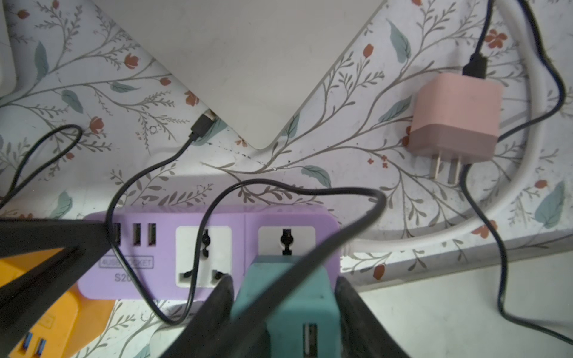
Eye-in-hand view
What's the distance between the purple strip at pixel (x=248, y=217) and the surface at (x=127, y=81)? about 0.141 meters
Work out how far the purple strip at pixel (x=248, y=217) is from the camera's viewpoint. about 0.120 meters
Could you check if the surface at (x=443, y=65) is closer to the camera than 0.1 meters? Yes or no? no
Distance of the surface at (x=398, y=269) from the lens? about 0.146 meters
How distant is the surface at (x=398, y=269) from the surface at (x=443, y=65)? about 0.145 meters
